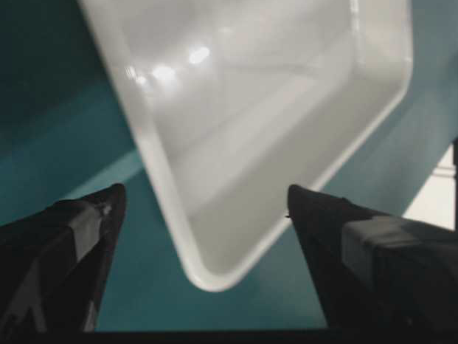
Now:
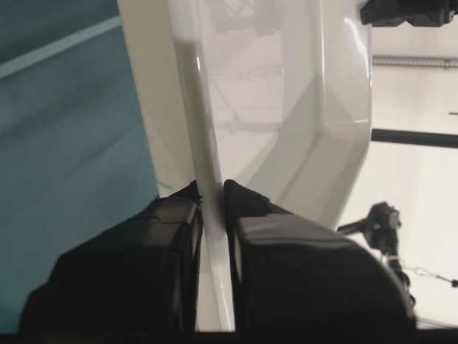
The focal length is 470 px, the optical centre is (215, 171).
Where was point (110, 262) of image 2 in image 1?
on the gripper
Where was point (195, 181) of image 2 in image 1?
moved
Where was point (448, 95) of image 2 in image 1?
out of view
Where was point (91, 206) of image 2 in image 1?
[380, 194]
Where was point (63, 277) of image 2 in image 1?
on the gripper
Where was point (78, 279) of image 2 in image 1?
on the gripper
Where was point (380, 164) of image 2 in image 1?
out of view
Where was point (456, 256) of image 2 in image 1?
out of view
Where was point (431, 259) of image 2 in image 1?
out of view
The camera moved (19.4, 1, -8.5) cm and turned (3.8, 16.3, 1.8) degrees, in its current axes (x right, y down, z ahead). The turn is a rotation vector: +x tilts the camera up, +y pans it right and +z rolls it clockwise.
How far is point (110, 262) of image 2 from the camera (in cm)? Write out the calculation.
Same point in image 1: it moves with the camera, so can't triangulate
Estimated depth ≈ 8.7 cm
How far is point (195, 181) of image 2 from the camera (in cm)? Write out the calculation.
Same point in image 1: it moved, so can't triangulate
Estimated depth ≈ 14.9 cm
